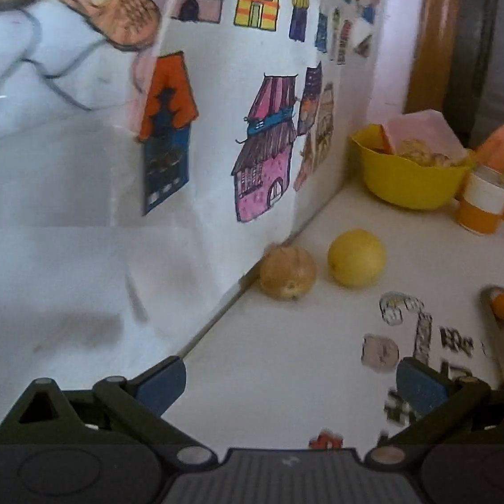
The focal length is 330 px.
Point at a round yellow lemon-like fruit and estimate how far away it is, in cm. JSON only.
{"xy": [356, 254], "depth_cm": 30.2}
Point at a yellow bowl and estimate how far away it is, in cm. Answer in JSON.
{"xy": [400, 182], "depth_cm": 46.1}
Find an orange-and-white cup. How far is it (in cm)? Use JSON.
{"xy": [487, 194], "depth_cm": 44.5}
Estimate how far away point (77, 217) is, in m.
0.12
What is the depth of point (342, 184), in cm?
54.7
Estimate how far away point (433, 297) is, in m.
0.34
